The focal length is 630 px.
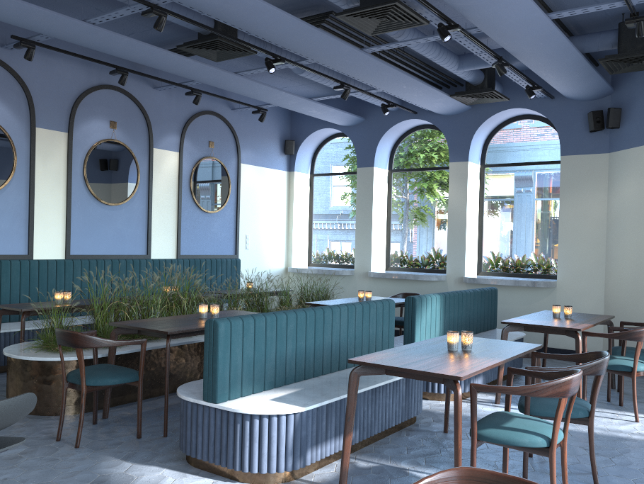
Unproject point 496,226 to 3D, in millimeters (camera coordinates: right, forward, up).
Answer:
(2622, 9501, 233)

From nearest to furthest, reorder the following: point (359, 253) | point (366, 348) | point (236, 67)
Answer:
point (366, 348) → point (236, 67) → point (359, 253)

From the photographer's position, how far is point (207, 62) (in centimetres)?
876

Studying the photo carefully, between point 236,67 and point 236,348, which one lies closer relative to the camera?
point 236,348

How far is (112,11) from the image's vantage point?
18.8ft

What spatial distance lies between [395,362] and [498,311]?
5.77m

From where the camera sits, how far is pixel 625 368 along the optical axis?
5337mm

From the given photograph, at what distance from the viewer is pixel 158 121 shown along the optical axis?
8.69 m

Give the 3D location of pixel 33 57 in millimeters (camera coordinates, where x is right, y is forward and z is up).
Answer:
(-3044, 6589, 1950)

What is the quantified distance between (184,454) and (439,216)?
22.2 feet

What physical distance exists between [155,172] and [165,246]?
105cm

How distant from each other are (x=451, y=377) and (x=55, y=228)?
18.9 ft

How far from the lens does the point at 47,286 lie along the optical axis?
7289 millimetres

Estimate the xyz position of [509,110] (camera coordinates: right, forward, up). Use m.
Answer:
(2.65, 8.98, 1.86)

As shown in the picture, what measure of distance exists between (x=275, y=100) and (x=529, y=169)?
381 centimetres

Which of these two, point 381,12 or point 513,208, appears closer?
point 381,12

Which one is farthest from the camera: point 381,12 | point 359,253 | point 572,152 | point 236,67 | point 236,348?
point 359,253

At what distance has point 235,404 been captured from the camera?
3.70 meters

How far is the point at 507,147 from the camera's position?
371 inches

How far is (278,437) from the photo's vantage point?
11.9 feet

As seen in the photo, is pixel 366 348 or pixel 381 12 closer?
pixel 366 348

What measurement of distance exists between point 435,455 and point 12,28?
20.7 feet

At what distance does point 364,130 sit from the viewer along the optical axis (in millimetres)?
10280
